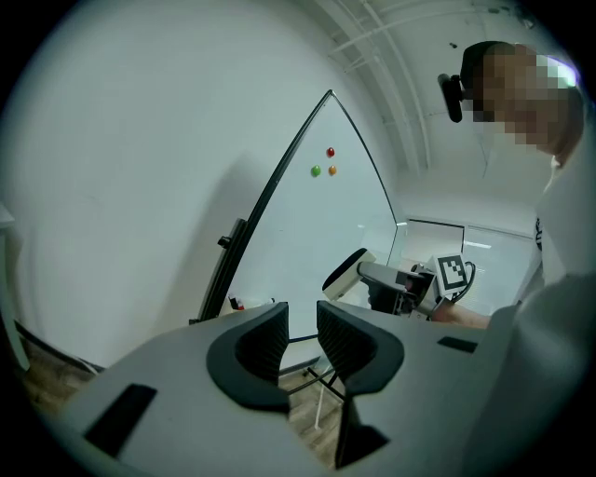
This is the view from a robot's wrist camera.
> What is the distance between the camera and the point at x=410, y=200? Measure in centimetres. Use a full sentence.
Measured from the camera, the point at x=410, y=200 is 203.2 centimetres away.
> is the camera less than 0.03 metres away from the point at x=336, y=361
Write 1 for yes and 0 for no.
0
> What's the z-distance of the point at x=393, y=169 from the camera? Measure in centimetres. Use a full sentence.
The point at x=393, y=169 has a depth from the camera of 210.5 centimetres.
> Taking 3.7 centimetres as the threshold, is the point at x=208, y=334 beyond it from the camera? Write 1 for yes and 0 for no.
1
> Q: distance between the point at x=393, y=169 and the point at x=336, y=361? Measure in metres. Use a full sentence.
A string stretched from the point at x=393, y=169 to the point at x=336, y=361 would measure 2.932 metres.
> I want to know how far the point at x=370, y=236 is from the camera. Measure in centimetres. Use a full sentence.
The camera is separated from the point at x=370, y=236 by 71.5 centimetres.
